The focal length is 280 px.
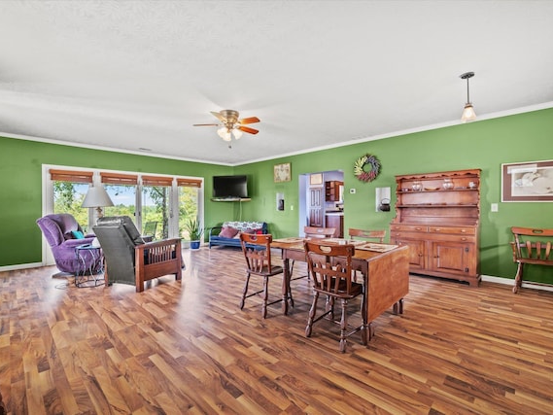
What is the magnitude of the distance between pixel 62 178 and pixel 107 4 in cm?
489

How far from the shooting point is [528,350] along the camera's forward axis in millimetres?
2272

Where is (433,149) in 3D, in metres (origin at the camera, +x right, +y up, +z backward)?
(2.68, 0.99, -4.79)

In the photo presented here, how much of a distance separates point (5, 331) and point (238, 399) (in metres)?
2.51

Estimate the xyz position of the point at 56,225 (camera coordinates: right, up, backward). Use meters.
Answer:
(-3.58, -0.30, -4.52)

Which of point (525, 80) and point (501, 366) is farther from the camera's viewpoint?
point (525, 80)

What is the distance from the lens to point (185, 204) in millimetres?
7553

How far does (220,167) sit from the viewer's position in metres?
8.32

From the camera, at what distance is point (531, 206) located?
12.9ft

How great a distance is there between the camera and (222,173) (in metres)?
8.39

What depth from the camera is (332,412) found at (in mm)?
1608

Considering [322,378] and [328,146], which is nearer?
[322,378]

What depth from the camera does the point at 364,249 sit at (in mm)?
2756

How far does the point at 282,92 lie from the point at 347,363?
9.45ft

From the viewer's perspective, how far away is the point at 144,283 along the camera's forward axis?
420 cm

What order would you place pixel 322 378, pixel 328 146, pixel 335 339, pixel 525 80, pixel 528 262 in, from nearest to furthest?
pixel 322 378 → pixel 335 339 → pixel 525 80 → pixel 528 262 → pixel 328 146

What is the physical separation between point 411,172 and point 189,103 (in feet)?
12.8

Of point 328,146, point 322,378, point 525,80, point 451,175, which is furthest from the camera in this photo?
point 328,146

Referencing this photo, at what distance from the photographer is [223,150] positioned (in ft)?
21.5

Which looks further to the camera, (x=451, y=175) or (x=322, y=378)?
(x=451, y=175)

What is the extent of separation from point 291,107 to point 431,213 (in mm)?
2980

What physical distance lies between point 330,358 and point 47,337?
99.4 inches

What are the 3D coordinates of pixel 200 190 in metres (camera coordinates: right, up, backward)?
(-2.14, 0.46, -7.86)
